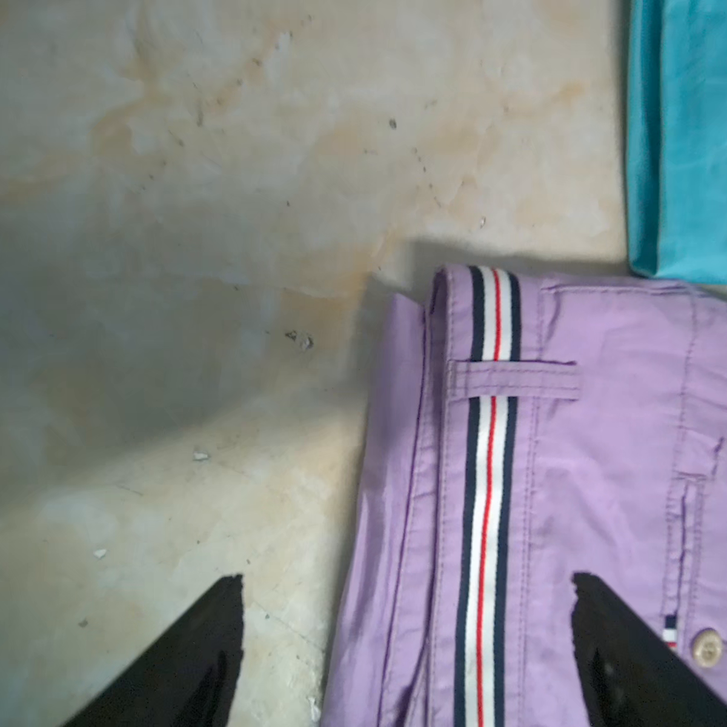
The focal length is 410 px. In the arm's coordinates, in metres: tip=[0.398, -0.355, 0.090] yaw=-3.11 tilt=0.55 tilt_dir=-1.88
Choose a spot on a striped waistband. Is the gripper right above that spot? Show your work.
Striped waistband: pixel (485, 471)
Spot straight below the gripper: (389, 520)
Error right in the image ≈ 0.034 m
Error up in the image ≈ 0.016 m
Image right, in the arm's axes = (cos(yaw), sin(yaw)) = (cos(-3.11), sin(-3.11)) = (-1.000, -0.032)
Image up, in the arm's axes = (-sin(yaw), cos(yaw)) = (0.032, -1.000)
Move = error right × image right + error up × image up = 0.034 × (-1.000, -0.032) + 0.016 × (0.032, -1.000) = (-0.033, -0.017) m
Goal = tip + move = (0.398, -0.355) + (-0.033, -0.017) = (0.365, -0.372) m
Distance to move = √((-0.033)² + (-0.017)²) = 0.037 m
Lined up (within 0.02 m)? 0.037 ≥ 0.02, so no
